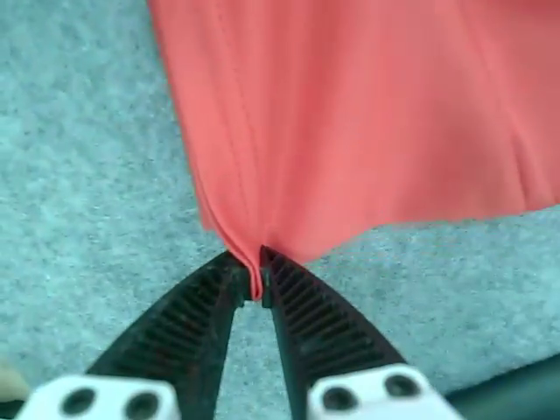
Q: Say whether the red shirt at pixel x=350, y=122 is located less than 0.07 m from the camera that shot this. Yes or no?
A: no
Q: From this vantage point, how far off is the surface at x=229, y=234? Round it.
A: 0.13 m
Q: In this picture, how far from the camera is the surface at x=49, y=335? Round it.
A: 0.16 m
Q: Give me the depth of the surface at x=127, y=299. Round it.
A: 0.15 m
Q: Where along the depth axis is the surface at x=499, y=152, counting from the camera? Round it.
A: 0.13 m
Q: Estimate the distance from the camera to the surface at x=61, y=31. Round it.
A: 0.11 m
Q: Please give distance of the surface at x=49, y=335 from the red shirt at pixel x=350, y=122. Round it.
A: 0.14 m
